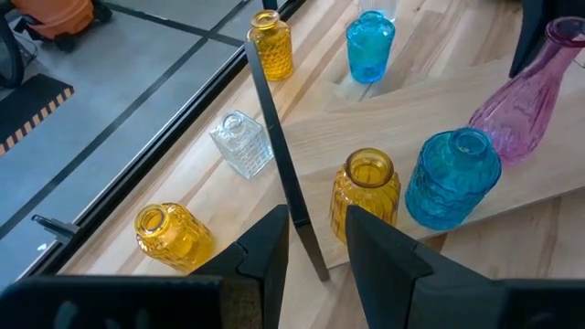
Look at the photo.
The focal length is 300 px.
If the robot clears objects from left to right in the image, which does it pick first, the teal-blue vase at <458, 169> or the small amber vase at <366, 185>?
the small amber vase
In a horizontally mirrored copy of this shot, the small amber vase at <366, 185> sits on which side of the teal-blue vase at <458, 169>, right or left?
right
